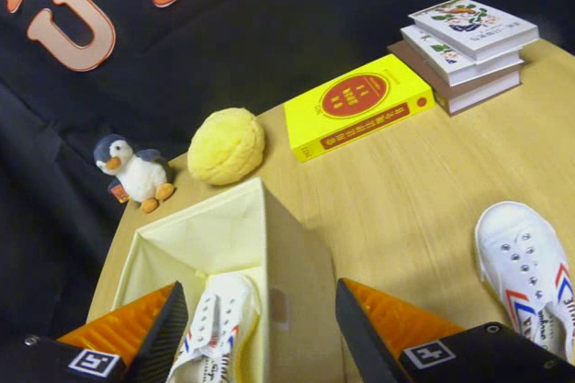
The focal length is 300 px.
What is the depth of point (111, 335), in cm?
8.4
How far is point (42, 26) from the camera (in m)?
0.646
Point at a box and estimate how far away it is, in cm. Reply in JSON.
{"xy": [301, 318], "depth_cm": 19.6}
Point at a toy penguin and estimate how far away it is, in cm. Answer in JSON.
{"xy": [135, 172], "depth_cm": 64.7}
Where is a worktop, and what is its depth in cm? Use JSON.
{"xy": [421, 190], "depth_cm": 33.9}
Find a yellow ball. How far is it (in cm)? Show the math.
Location: (225, 145)
Opposite edges: (189, 146), (265, 146)
Apparent size = 265 - 189 = 76 px
True size ≈ 14.0 cm
Distance from the camera = focal length · true size / apparent size = 300 · 14.0 / 76 = 55.3 cm
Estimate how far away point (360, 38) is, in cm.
64.3
